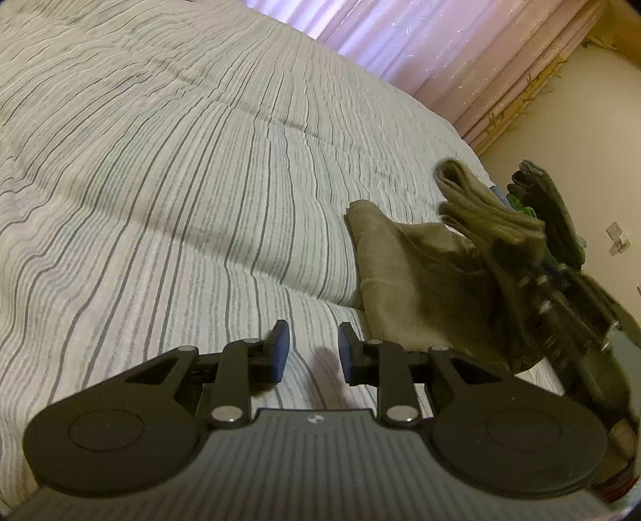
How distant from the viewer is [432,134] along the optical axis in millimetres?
919

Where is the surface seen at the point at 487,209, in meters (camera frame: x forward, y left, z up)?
(0.194, -0.127, 0.035)

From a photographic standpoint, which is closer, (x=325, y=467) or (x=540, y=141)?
(x=325, y=467)

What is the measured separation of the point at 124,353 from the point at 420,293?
220 millimetres

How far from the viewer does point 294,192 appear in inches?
10.14

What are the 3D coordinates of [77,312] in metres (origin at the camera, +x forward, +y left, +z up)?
(0.096, 0.106, -0.025)

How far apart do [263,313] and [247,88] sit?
1.163ft

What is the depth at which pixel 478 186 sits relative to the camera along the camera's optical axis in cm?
20.5

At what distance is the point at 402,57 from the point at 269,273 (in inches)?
76.89

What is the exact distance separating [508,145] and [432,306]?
7.436ft

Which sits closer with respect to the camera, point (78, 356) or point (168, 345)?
point (78, 356)

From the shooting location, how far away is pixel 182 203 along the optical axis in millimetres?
181

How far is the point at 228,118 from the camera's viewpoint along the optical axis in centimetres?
28.6

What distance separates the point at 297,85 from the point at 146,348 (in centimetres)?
54.1

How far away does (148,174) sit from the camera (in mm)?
175

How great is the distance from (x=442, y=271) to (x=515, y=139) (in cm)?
222.6

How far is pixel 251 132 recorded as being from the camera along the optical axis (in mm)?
290

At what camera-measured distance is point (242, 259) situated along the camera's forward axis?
0.193 metres

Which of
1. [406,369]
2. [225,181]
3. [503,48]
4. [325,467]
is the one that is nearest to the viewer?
[325,467]

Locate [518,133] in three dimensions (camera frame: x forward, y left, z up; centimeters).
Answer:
(175.3, -154.4, 93.8)

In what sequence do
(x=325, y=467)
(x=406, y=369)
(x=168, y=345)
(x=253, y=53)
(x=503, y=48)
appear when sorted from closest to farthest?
1. (x=325, y=467)
2. (x=406, y=369)
3. (x=168, y=345)
4. (x=253, y=53)
5. (x=503, y=48)

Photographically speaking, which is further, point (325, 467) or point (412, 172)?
point (412, 172)

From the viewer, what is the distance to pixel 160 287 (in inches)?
5.48
